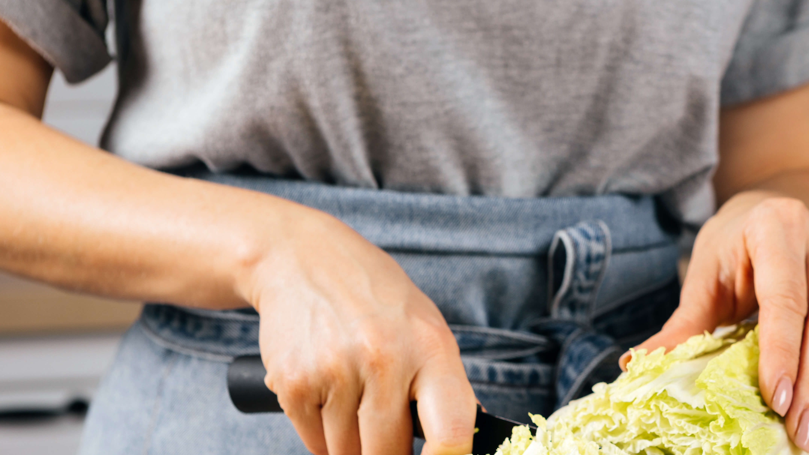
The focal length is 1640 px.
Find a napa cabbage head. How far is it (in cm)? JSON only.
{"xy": [738, 421], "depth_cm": 82.8}
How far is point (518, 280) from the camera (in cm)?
102.1
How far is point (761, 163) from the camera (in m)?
1.155
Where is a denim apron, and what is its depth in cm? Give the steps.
Pixel: (467, 265)
Endpoints: (85, 432), (673, 236)
Span in pixels = √((673 - 85)² + (432 - 236)²) = 620 px
True span ≈ 38.2 cm
Distance from the camera = focal length · true span / span in pixels = 1640 · 38.2 / 620 = 101.0 cm
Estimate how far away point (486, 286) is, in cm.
101.6
